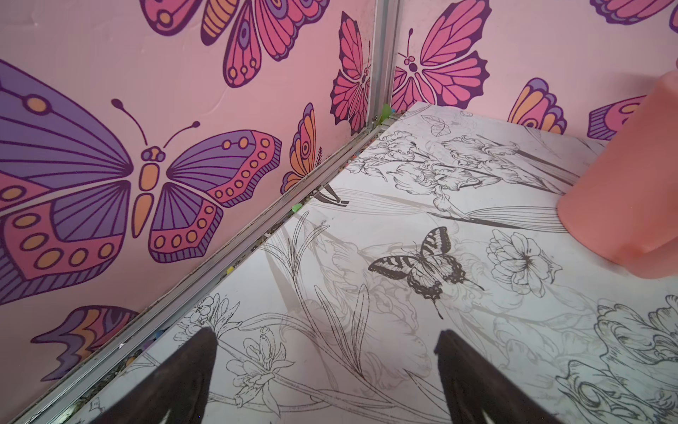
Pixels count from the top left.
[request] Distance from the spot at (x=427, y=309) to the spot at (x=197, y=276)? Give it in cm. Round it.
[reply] 24 centimetres
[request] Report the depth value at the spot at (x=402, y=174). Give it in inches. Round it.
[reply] 12 inches
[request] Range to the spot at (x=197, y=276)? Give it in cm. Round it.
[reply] 27 centimetres
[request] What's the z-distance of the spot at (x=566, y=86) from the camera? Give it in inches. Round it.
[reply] 13 inches
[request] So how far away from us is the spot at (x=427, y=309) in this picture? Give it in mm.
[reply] 187 millimetres
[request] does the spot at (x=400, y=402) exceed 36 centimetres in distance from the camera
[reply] no
